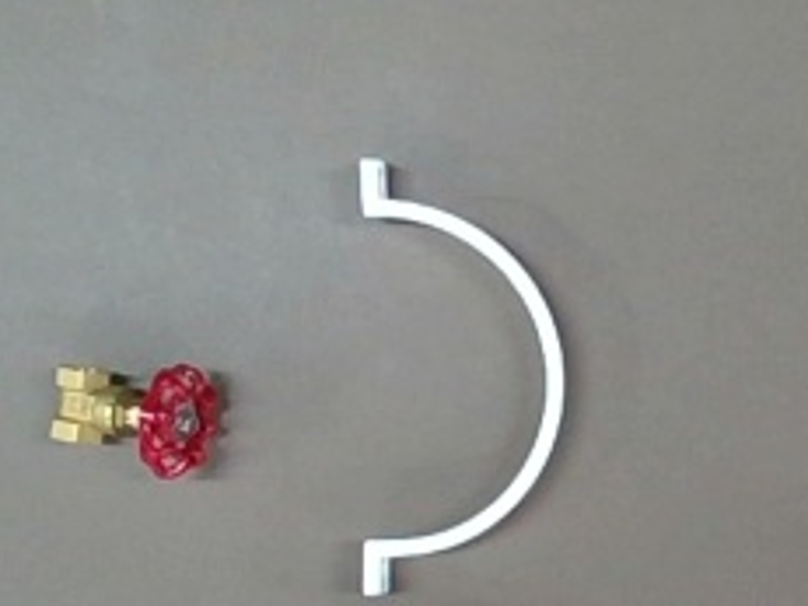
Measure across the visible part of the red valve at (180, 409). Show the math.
Real span ~ 5.0 cm
Opposite edges: (180, 366), (180, 478)
Span in pixels = 478 - 366 = 112 px
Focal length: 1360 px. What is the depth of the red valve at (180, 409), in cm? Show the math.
Depth = focal length * real span / span in pixels = 1360 * 5.0 / 112 = 60.7 cm
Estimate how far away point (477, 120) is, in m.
0.620
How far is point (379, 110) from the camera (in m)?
0.620
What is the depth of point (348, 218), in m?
0.627
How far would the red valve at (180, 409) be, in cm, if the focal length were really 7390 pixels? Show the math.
Depth = focal length * real span / span in pixels = 7390 * 5.0 / 112 = 329.9 cm
